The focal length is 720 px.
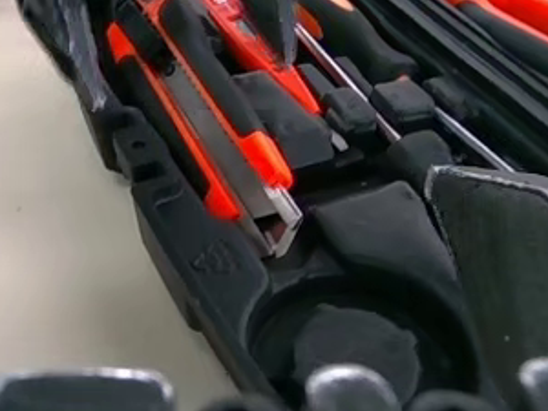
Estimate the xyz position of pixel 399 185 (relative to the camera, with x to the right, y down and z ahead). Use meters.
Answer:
(0.037, -0.007, 0.229)

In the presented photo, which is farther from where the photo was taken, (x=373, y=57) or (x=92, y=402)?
(x=373, y=57)

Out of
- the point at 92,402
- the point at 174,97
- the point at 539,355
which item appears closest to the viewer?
the point at 92,402

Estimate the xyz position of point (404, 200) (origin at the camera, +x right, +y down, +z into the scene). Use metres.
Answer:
(0.038, -0.002, 0.225)

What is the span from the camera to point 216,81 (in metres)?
0.244

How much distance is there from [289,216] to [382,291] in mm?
33

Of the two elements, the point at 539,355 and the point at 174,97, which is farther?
the point at 174,97

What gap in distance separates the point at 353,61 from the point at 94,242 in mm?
127

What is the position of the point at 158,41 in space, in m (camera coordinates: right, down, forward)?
(-0.043, -0.061, 0.261)

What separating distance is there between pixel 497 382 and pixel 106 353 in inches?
5.23

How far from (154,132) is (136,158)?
1.7cm

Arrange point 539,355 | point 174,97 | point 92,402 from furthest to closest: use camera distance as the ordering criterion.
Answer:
point 174,97 > point 539,355 > point 92,402

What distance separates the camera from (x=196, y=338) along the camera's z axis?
8.28 inches

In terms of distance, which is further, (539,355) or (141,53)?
(141,53)

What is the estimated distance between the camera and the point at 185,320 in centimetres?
20.8

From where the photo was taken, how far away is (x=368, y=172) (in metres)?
0.250

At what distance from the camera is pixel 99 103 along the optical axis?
0.727 feet

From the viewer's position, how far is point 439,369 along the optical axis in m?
0.190

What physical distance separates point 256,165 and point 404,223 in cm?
4.7

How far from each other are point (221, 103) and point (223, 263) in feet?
0.210

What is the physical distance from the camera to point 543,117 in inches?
10.09

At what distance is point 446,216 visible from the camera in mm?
107

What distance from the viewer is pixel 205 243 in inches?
7.95
